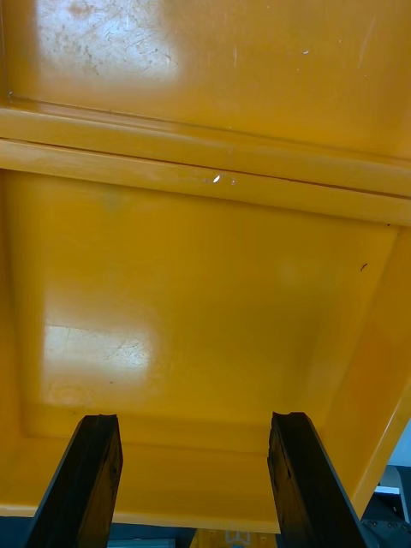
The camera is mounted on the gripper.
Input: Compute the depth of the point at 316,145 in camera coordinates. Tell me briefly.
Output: Relative to the camera, the point at 316,145 sits at a depth of 0.236 meters.
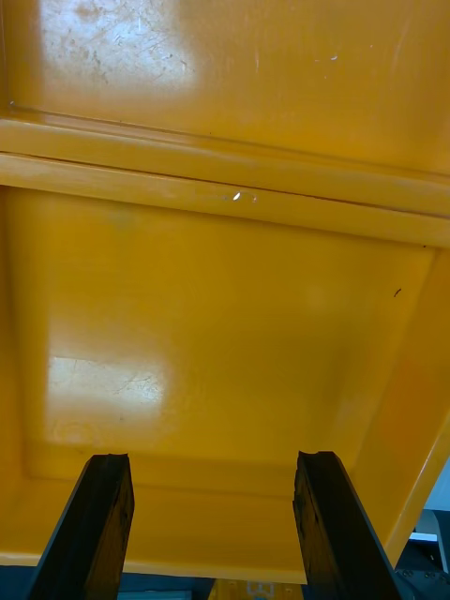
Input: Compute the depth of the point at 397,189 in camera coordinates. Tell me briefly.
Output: Relative to the camera, the point at 397,189 sits at a depth of 0.181 meters.
